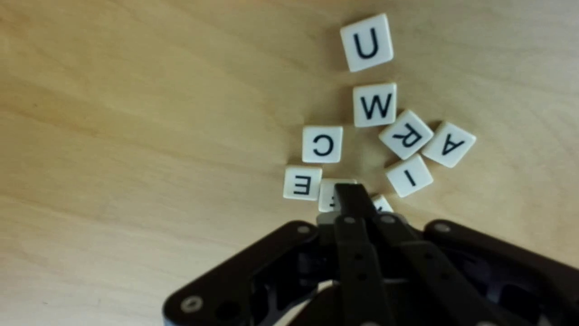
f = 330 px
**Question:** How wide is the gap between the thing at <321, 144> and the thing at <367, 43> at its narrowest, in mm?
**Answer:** 26

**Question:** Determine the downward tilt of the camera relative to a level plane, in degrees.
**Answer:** 62

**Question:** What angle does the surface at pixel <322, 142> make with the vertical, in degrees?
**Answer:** 89

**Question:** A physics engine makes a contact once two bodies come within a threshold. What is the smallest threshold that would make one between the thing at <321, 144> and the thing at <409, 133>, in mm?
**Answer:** 17

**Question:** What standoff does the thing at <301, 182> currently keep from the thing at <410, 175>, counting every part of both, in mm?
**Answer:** 33

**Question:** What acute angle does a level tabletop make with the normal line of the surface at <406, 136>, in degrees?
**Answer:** 88

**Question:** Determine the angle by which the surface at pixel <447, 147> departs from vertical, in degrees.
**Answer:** 89

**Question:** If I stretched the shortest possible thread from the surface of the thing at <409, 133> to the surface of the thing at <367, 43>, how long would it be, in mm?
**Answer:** 25

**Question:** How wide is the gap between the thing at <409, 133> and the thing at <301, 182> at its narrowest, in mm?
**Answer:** 32

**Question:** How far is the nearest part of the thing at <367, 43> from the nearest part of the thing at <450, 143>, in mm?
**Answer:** 41

